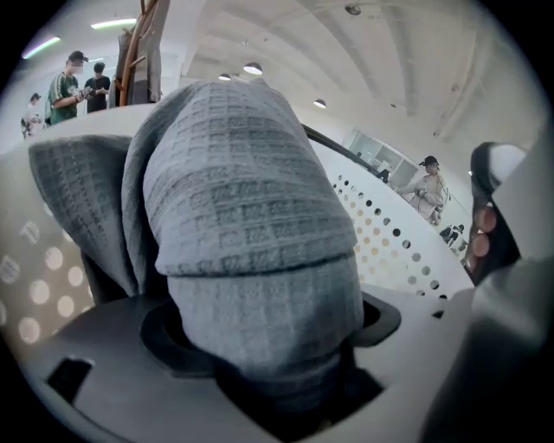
Of point <383, 162> and point <344, 106>, is the latter farther from the camera? (Y/N)
N
Of point <392, 159> and point <338, 104>, is the latter farther from the camera? (Y/N)
N
how far apart point <338, 104> and point <344, 106>
[metres] Digits only.
0.29
How far from the camera would you say point <383, 158> is in metres? Digits only.
5.05
distance from camera to point <380, 156> in metres? Digits only.
5.04
